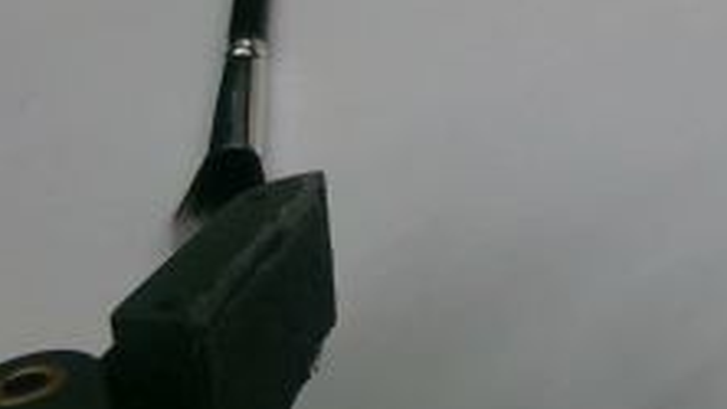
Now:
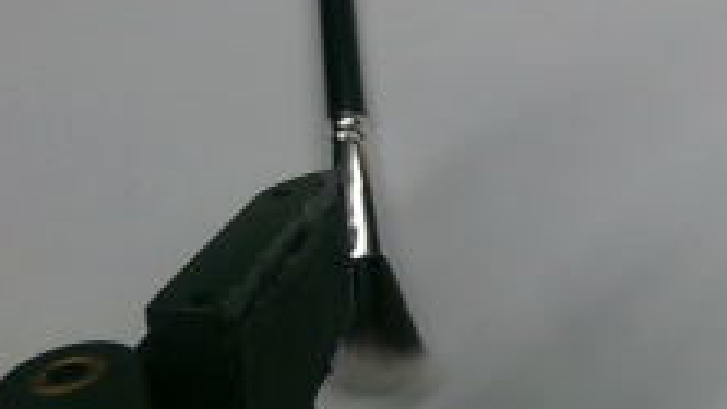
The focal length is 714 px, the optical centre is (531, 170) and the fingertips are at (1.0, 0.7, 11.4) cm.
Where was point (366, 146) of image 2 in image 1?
[260, 66]
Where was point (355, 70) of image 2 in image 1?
[261, 5]
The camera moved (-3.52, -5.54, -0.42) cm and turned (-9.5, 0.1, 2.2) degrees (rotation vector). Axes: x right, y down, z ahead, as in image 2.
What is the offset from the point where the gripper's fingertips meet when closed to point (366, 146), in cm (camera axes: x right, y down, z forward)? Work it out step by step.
In image 1: (260, 66)
Lens distortion: small
With the camera's turn undone = (260, 66) rotated by (9.5, -0.1, -2.2) degrees = (242, -48)
Disparity in y = -48 - 146 = -194 px
Pixels from centre = -48 - 170 = -218 px
Depth = (focal length · move down - pixels from centre · move ahead) / disparity = (714 · (-5.54) - (-218) · (-0.42)) / (-194) = (-3955.56 - 91.56) / (-194) = -4047.12 / (-194) = 20.9 cm
Right of the camera = (x - centre x) · depth / focal length = (366 - 531) · 20.9 / 714 = -4.8 cm
Down from the camera = (y - centre y) · depth / focal length = (146 - 170) · 20.9 / 714 = -0.7 cm
Offset = (right, down, depth) - fingertips = (-4.8, -0.7, 20.9) - (1.0, 0.7, 11.4) = (-5.8, -1.4, 9.5) cm
Between the fingers? no
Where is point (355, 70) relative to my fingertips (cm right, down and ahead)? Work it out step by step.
In image 1: (261, 5)
Lens distortion: small
With the camera's turn undone = (261, 5) rotated by (9.5, -0.1, -2.2) degrees = (236, -115)
Disparity in y = -115 - 70 = -185 px
Pixels from centre = -115 - 170 = -285 px
Depth = (focal length · move down - pixels from centre · move ahead) / disparity = (714 · (-5.54) - (-285) · (-0.42)) / (-185) = (-3955.56 - 119.7) / (-185) = -4075.26 / (-185) = 22.0 cm
Right of the camera = (x - centre x) · depth / focal length = (355 - 531) · 22.0 / 714 = -5.4 cm
Down from the camera = (y - centre y) · depth / focal length = (70 - 170) · 22.0 / 714 = -3.1 cm
Offset = (right, down, depth) - fingertips = (-5.4, -3.1, 22.0) - (1.0, 0.7, 11.4) = (-6.4, -3.8, 10.6) cm
Between the fingers? no
